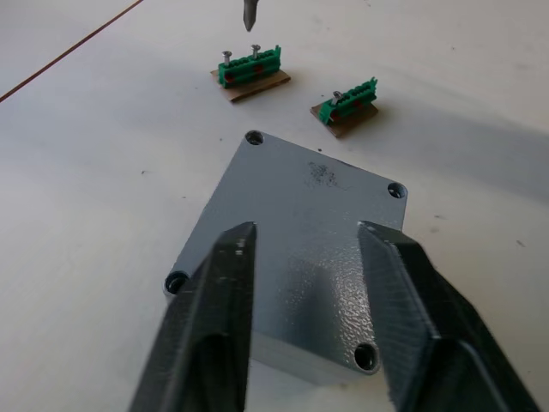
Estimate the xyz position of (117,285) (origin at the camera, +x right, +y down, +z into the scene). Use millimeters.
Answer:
(-73, 37, 158)

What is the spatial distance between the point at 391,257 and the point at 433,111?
21.8 cm

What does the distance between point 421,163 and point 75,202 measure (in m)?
0.211

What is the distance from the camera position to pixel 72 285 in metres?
0.155

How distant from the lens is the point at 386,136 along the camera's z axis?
9.12 inches

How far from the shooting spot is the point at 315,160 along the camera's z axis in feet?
0.466

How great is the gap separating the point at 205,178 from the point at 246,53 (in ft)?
0.369

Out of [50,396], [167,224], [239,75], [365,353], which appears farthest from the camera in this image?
[239,75]

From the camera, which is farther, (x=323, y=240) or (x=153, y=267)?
(x=153, y=267)

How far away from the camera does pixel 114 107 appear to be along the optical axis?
0.207 m

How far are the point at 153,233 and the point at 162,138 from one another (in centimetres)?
6.2

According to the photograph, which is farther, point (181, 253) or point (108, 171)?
point (108, 171)

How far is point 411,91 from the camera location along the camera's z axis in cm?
25.7

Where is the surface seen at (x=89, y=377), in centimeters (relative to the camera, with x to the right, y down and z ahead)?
(-7.7, 7.1, 13.9)

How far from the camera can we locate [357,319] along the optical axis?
109 mm

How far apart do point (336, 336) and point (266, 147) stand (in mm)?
79

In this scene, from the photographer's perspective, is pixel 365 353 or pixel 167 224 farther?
pixel 167 224

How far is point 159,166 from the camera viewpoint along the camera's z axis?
0.631 ft

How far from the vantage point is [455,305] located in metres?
0.062

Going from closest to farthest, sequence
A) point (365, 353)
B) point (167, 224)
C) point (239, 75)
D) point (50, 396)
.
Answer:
point (365, 353) → point (50, 396) → point (167, 224) → point (239, 75)

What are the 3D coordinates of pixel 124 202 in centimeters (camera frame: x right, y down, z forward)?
(-7.9, -0.3, 17.8)

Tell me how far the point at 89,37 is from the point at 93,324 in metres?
0.199

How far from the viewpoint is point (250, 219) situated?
0.406ft
